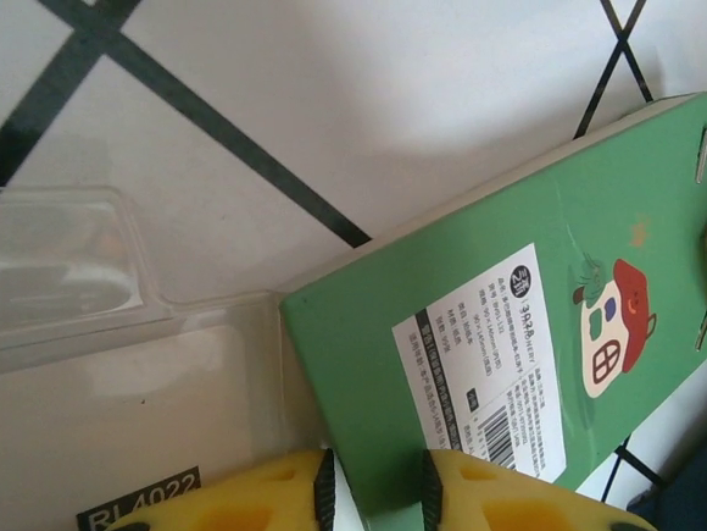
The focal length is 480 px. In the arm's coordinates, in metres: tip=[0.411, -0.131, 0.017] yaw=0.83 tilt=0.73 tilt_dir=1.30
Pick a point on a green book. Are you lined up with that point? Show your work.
Green book: at (495, 330)
Where the gripper would land if lowered vertically: (377, 471)
Gap right in the image ~ 0.025 m
Gap up in the image ~ 0.026 m
Image right, in the arm's axes = (cos(yaw), sin(yaw)) = (cos(0.83), sin(0.83)) = (0.675, 0.738)
Image up, in the arm's axes = (-sin(yaw), cos(yaw)) = (-0.738, 0.675)
Move = gap right * image right + gap up * image up = 0.025 * (0.675, 0.738) + 0.026 * (-0.738, 0.675) = (-0.002, 0.036) m
New position = tip + move = (0.411, -0.131) + (-0.002, 0.036) = (0.409, -0.095) m
Distance to move = sqrt((-0.002)**2 + 0.036**2) = 0.036 m
Lined up (within 0.02 m)? 0.036 >= 0.02, so no
